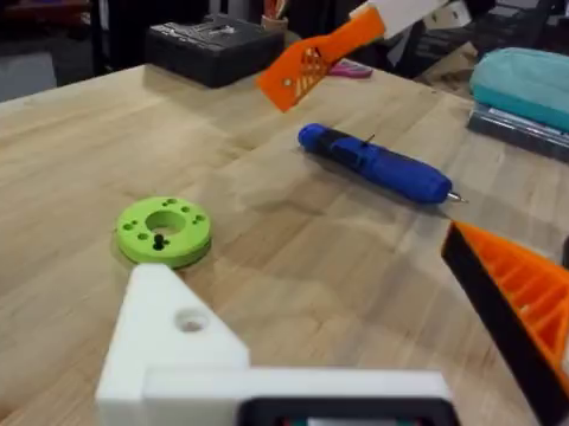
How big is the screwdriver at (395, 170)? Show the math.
Actual size ≈ 22.4 cm
Opposite edges: (302, 129), (462, 201)
Size in pixels = √((462 − 302)² + (201 − 129)²) = 175 px
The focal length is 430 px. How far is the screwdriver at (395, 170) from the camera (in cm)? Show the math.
Distance = focal length × actual size / size in pixels = 430 × 22.4 / 175 = 55.0 cm
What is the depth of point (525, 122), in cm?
71.2
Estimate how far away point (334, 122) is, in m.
0.694
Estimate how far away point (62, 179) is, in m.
0.476
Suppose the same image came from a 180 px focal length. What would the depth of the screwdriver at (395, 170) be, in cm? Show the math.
Distance = focal length × actual size / size in pixels = 180 × 22.4 / 175 = 23.0 cm
